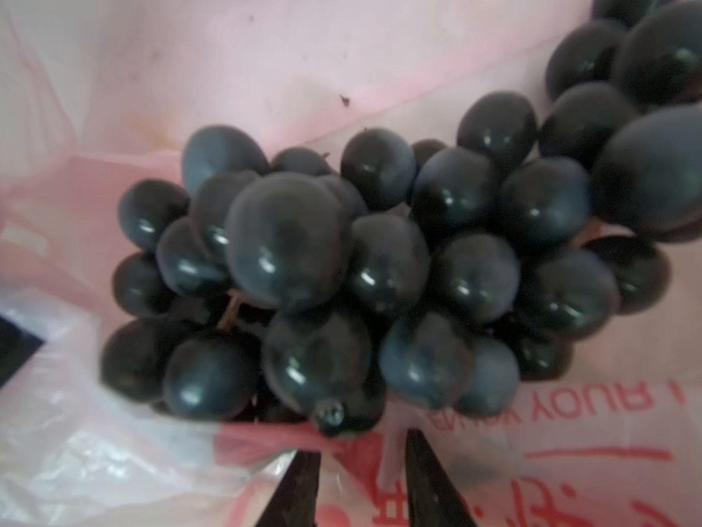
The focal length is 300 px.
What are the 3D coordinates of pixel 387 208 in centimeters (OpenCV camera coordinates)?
(1.0, -1.4, 8.3)

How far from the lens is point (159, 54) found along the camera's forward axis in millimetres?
117

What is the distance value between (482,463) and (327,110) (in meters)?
0.124

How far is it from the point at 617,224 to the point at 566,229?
1.2 cm

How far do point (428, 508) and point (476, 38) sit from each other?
12.1cm

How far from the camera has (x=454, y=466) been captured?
0.095 meters

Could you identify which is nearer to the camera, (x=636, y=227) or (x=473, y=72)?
(x=636, y=227)

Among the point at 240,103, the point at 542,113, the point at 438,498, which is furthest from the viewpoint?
the point at 240,103

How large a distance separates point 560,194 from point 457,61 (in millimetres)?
54

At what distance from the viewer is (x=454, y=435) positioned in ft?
0.317

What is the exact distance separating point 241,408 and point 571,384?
10.1cm

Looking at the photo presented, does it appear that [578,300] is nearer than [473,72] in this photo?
Yes

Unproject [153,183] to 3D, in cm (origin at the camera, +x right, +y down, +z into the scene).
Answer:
(-6.1, -2.3, 9.6)

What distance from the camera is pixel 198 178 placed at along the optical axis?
0.084m

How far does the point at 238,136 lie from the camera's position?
8.6 centimetres

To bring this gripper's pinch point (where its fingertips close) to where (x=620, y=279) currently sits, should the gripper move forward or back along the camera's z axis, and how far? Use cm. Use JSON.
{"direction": "back", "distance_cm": 2.0}

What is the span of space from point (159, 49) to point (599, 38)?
144 mm

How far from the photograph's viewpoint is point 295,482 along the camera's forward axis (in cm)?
6.9

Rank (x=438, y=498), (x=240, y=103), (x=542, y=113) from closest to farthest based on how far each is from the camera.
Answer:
(x=438, y=498)
(x=542, y=113)
(x=240, y=103)

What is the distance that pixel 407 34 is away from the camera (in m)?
0.098

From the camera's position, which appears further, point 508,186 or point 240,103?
point 240,103

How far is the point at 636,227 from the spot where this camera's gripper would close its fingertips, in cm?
9.2

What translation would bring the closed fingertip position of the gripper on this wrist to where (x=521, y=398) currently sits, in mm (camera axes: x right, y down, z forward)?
(54, -13, 2)

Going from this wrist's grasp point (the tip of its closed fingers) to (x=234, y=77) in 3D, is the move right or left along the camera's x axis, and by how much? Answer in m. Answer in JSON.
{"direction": "left", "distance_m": 0.045}

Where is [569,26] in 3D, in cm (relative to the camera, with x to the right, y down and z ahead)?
(6.4, -6.5, 8.7)

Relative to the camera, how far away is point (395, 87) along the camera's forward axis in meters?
0.099

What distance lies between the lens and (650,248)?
7.2cm
